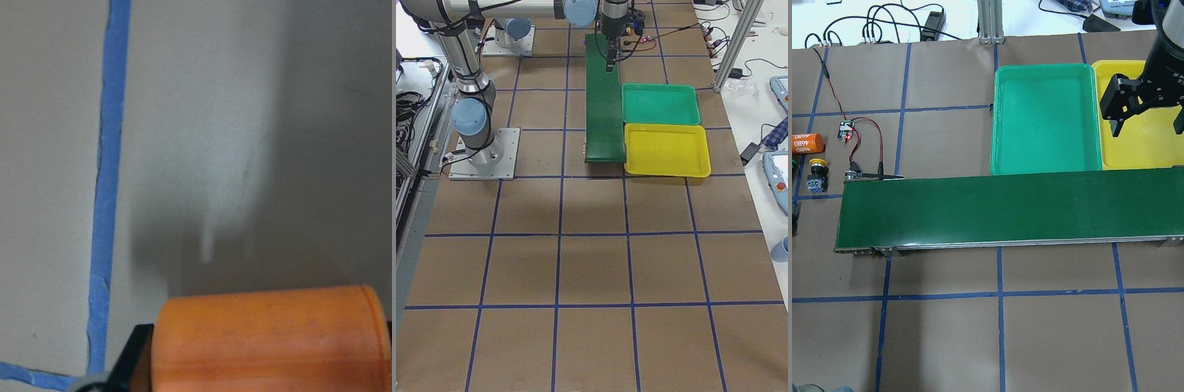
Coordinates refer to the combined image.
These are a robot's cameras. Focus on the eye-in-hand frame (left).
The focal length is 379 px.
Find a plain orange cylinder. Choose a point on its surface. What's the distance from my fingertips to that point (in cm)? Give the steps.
Where the fingertips would meet: pixel (263, 332), depth ~ 16.0 cm
Plain orange cylinder: pixel (268, 338), depth ~ 12.5 cm
Ahead = object depth - fingertip depth = 12.5 - 16.0 = -3.5 cm
Right of the fingertips ~ -0.1 cm
Down from the fingertips ~ -1.1 cm
Straight-line distance = sqrt(ahead**2 + right**2 + down**2) = sqrt((-3.5)**2 + (-0.1)**2 + (-1.1)**2) = 3.7 cm
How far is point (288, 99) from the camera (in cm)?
15.0
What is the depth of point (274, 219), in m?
0.160
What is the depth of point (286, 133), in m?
0.152
